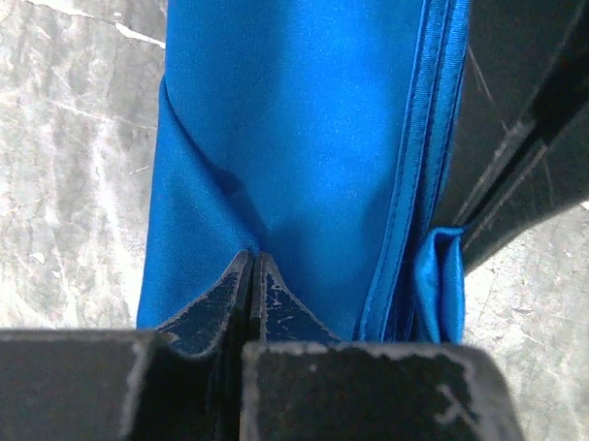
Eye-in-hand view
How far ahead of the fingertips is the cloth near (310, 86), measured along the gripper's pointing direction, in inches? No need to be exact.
around 2 in

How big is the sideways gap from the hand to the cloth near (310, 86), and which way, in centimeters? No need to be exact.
right by 2 cm

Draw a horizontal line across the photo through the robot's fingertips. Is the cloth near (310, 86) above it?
yes

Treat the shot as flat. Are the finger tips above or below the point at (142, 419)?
above

